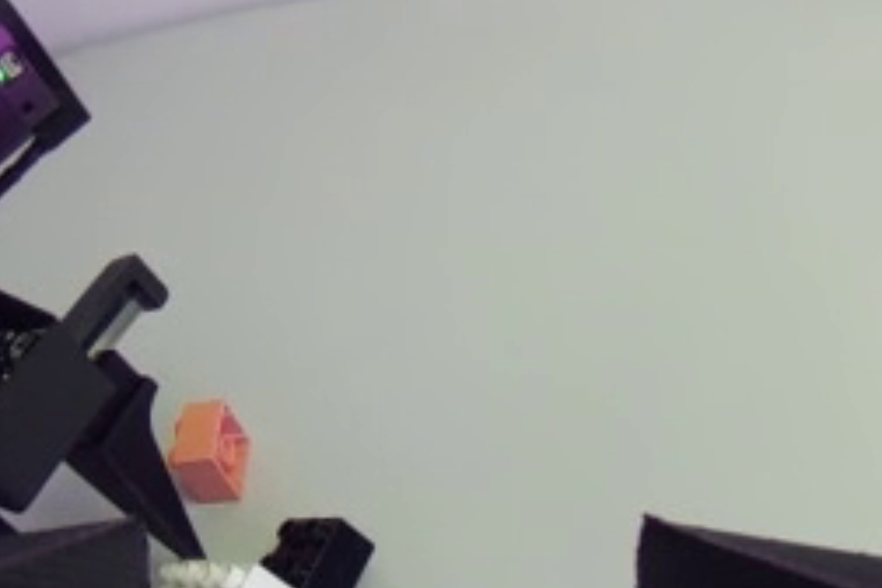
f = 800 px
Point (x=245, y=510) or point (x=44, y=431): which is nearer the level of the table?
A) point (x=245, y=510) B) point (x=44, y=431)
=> A
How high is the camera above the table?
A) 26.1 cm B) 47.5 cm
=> A
